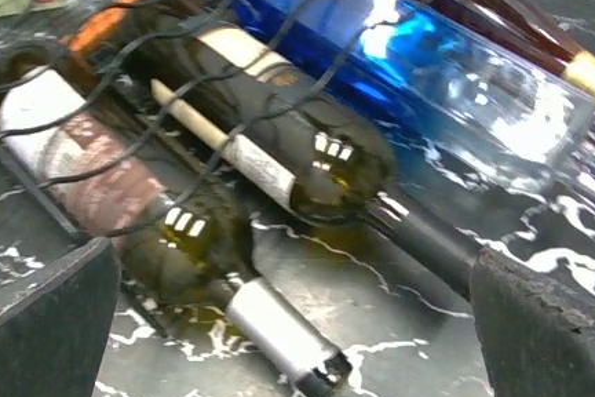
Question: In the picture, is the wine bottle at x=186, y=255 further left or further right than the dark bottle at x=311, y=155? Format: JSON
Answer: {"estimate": "left"}

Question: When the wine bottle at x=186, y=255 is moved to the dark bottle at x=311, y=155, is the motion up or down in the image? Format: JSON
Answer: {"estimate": "up"}

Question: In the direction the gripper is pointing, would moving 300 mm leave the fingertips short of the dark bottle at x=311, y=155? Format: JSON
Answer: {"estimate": false}

